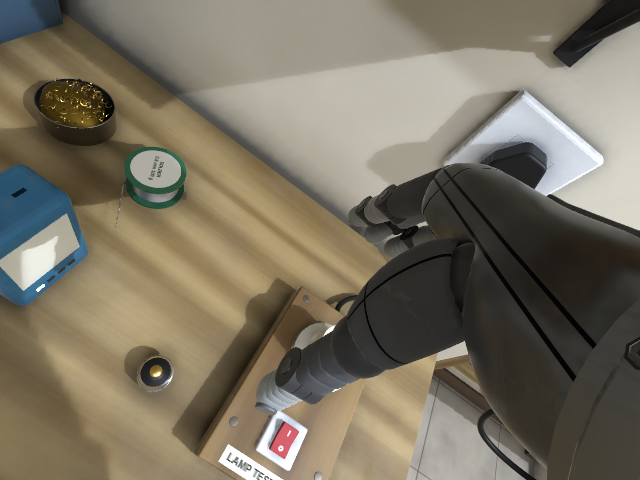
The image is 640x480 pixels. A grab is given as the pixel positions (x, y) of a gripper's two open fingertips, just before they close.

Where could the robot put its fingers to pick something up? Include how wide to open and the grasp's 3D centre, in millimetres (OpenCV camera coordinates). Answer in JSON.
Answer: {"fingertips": [[122, 374], [187, 374]], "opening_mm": 47, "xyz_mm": [-131, 108, 266]}

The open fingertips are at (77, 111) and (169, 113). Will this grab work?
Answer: No

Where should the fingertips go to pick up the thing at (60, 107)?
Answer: [[23, 114], [128, 115]]

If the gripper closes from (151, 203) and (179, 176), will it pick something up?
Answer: No

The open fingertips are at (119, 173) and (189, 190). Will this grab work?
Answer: Yes

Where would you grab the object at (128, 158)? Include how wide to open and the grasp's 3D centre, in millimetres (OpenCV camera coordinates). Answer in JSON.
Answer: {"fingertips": [[112, 178], [194, 186]], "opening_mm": 75, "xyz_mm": [-167, -58, 337]}

